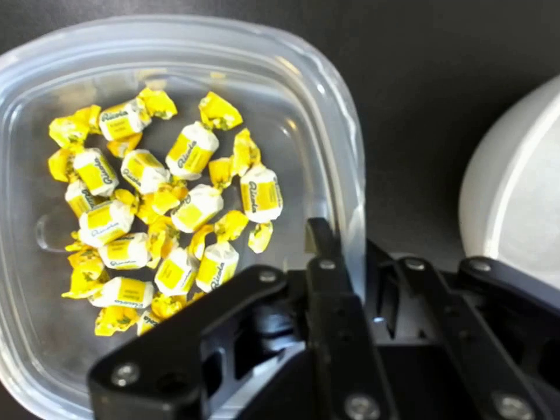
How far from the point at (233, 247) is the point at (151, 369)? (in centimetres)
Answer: 14 centimetres.
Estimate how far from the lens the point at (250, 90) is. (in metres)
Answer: 0.19 metres.
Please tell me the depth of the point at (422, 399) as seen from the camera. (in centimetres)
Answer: 8 centimetres.
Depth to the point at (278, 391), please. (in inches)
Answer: 3 inches.
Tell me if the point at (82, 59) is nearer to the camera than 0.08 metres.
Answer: No.
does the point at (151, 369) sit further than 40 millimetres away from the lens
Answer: Yes.
